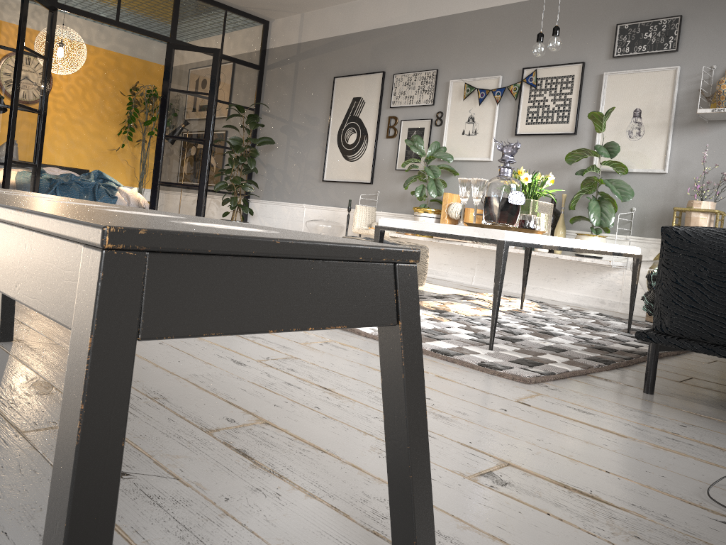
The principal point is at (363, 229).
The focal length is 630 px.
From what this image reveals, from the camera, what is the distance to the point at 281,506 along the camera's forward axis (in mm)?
1037

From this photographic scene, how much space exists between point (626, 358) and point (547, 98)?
3234mm

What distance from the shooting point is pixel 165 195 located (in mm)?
7498

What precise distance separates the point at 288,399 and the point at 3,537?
2.71ft

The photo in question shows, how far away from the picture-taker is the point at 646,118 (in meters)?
4.83

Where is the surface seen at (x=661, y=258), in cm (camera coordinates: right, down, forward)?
(101, 10, 213)

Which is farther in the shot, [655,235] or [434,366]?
[655,235]

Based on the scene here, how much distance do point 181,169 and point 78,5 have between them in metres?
2.05

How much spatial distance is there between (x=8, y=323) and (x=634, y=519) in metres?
1.73

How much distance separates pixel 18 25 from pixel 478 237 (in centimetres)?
580

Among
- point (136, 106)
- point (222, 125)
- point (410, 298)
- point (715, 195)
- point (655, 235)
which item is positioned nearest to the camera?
point (410, 298)

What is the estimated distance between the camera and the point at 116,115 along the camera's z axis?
9.77 m

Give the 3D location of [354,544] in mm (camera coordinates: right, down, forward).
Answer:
(-12, 471, 938)

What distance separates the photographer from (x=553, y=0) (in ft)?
18.0

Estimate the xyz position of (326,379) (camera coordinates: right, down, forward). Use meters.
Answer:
(-0.11, 0.45, 1.87)

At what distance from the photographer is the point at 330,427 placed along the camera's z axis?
1.45 m

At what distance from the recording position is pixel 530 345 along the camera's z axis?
2805mm

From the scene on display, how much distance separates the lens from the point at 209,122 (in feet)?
24.5

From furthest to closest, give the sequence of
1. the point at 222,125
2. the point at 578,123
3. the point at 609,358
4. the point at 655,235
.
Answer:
the point at 222,125 → the point at 578,123 → the point at 655,235 → the point at 609,358

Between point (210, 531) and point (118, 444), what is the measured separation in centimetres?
52

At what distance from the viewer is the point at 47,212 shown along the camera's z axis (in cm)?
60

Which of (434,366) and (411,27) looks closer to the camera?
(434,366)
